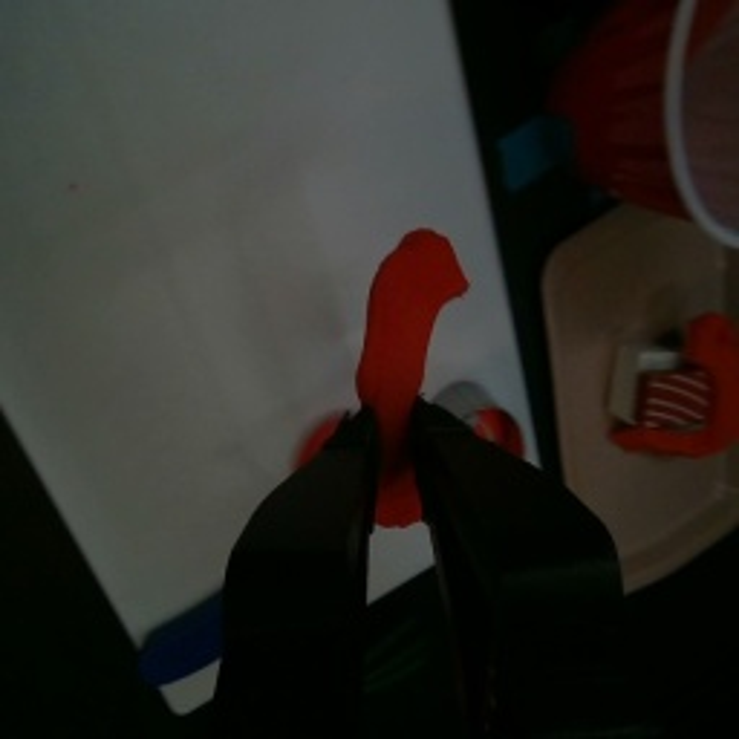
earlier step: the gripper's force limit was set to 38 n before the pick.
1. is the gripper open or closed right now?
closed on an object
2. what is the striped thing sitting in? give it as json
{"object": "striped thing", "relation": "in", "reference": "beige tray"}
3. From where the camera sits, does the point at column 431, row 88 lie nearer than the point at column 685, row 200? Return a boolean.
false
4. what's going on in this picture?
a dim view from above shows black gripper jaws around a curved orange-red object over a white surface, with a beige tray and a red container off to the right.
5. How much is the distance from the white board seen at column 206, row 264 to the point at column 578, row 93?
7.8 in
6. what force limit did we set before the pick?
38 n
